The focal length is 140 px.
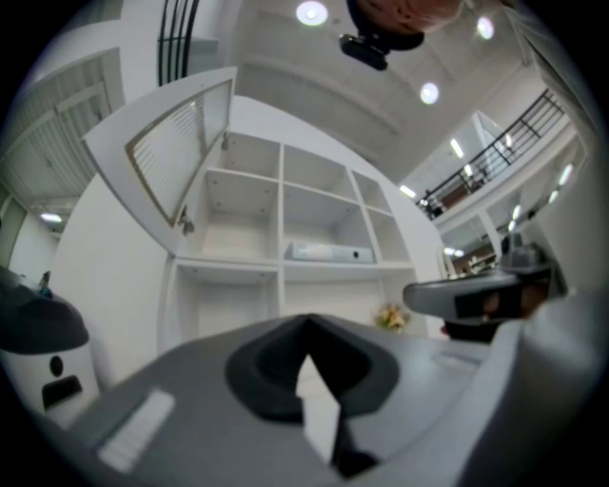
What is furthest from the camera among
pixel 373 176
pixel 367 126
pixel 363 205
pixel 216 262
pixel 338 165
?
pixel 367 126

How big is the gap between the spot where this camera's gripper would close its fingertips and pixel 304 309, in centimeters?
51.1

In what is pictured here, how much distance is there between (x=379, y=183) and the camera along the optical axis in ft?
2.94

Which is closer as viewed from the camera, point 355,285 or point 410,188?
point 355,285

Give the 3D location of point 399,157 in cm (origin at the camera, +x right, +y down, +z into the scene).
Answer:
(356.6, -334.4, 444.6)

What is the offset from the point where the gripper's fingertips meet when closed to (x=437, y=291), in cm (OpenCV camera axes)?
(12.5, -0.5, 0.2)

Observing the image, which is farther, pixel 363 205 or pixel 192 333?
pixel 363 205

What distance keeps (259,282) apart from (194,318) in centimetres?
25.5

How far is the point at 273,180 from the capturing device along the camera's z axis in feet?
1.65

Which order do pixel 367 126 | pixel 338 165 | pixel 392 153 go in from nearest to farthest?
1. pixel 338 165
2. pixel 367 126
3. pixel 392 153

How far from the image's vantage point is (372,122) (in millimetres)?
3865

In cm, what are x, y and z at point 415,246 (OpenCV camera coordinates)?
(112.0, 2.6, 126.7)

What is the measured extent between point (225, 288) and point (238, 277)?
14.5cm

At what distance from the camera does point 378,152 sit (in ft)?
16.29

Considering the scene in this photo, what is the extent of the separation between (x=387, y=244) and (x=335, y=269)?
52.3 cm

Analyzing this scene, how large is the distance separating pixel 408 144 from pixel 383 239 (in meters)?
5.86

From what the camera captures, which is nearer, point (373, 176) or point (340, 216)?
point (340, 216)

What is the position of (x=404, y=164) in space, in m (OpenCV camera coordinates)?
(3.676, -2.998, 4.319)

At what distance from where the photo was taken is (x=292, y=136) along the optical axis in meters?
1.23

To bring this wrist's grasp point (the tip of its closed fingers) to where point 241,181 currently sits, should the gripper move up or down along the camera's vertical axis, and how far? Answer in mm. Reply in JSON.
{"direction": "up", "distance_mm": 287}

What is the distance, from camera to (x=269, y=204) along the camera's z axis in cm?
61.0

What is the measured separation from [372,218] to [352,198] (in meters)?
0.17

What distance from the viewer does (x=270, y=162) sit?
0.73 m

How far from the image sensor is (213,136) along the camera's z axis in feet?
1.25

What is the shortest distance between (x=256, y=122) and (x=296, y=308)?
5.401ft

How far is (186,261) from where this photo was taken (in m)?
0.28

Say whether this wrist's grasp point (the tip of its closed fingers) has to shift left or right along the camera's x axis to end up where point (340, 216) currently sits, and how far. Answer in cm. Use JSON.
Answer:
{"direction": "right", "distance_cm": 17.1}
